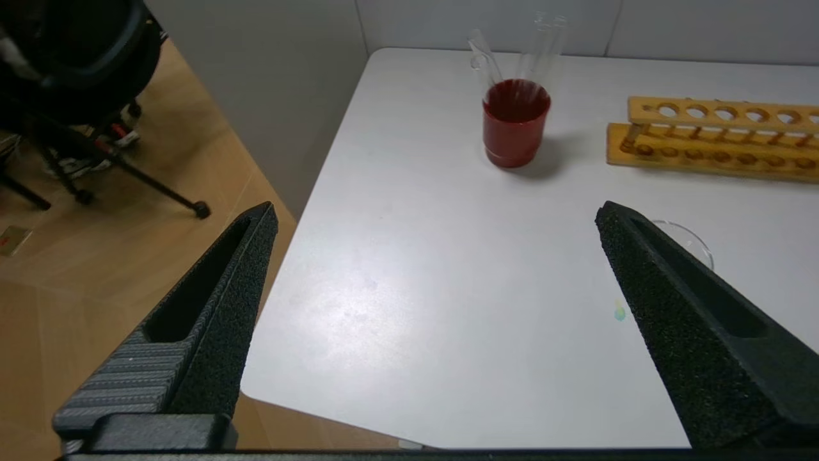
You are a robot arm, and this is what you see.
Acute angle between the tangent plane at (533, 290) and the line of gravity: 90°
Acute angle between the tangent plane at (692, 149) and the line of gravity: 85°
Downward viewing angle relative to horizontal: 58°
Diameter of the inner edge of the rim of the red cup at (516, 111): 7.3cm
